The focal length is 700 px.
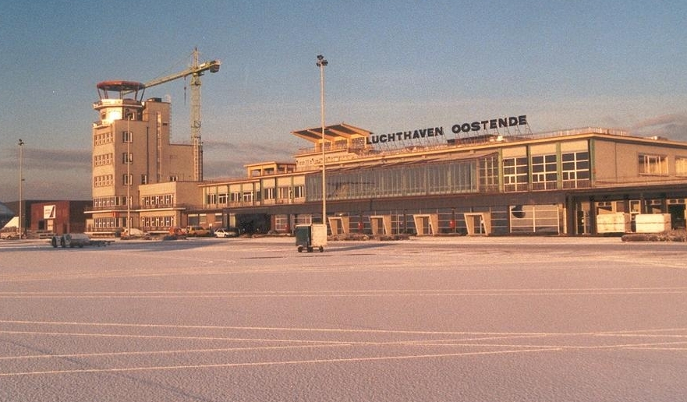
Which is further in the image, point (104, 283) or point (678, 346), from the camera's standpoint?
point (104, 283)

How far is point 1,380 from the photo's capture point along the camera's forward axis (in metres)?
9.01

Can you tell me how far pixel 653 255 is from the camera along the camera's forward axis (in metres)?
36.0

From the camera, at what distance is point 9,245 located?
75919mm

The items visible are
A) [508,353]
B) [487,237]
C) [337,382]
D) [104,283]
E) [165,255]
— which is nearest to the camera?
[337,382]

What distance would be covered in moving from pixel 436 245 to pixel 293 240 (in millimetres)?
24942

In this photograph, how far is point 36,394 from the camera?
8279 mm

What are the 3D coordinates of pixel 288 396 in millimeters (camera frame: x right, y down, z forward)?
(-633, 2275, 8098)

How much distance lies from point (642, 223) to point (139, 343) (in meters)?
58.2

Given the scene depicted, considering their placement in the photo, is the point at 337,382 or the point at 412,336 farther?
the point at 412,336

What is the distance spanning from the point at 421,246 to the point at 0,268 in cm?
3058

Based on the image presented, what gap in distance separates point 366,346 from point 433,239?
61167 mm

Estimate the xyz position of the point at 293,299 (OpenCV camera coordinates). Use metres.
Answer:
(-1.28, 2.54, 17.95)

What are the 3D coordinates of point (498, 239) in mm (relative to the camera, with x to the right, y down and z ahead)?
(14911, 3712, 66860)

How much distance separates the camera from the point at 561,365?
9.51 meters

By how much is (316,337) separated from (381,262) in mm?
21702

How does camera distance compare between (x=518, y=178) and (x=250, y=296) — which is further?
(x=518, y=178)

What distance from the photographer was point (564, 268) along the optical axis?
27.4 m

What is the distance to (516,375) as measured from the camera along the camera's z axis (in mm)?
8997

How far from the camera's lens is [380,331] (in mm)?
12588

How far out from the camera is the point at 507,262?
3149 centimetres

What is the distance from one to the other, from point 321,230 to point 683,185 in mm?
36605

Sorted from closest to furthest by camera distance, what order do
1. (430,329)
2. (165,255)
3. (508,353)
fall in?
(508,353) < (430,329) < (165,255)
